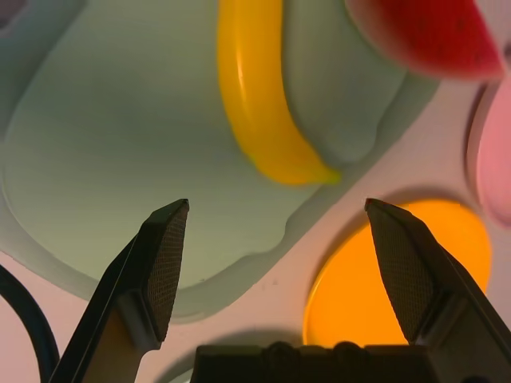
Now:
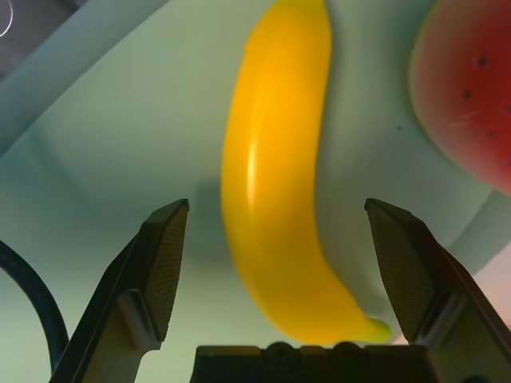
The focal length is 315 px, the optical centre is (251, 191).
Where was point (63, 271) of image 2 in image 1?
[107, 156]
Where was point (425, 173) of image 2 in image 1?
[364, 69]
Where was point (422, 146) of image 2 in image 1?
[361, 48]
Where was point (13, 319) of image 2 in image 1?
[71, 197]
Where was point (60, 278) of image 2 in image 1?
[104, 162]
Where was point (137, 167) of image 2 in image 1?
[159, 70]
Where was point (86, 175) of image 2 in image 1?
[121, 77]
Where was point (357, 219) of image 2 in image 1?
[319, 106]
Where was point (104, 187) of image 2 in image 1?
[135, 86]
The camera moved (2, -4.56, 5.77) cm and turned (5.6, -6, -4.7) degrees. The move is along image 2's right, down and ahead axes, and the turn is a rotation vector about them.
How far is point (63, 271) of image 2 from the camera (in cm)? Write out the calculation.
Same point in image 1: (107, 156)
Lens distortion: small
Corrected for the turn = (107, 156) rotated by (-5.6, 6, 4.7) degrees = (148, 178)
Parallax in y = 178 − 271 = -93 px
Pixels from centre = 178 − 191 = -13 px
Depth = (focal length × move down − pixels from centre × move ahead) ÷ parallax = (315 × (-4.56) − (-13) × 5.77) ÷ (-93) = (-1436.4 − (-75.01)) ÷ (-93) = -1361.39 ÷ (-93) = 14.6 cm
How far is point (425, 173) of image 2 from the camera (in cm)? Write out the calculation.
Same point in image 1: (364, 69)
Lens distortion: small
Corrected for the turn = (364, 69) rotated by (-5.6, 6, 4.7) degrees = (407, 110)
Parallax in y = 110 − 173 = -63 px
Pixels from centre = 110 − 191 = -81 px
Depth = (focal length × move down − pixels from centre × move ahead) ÷ parallax = (315 × (-4.56) − (-81) × 5.77) ÷ (-63) = (-1436.4 − (-467.37)) ÷ (-63) = -969.03 ÷ (-63) = 15.4 cm
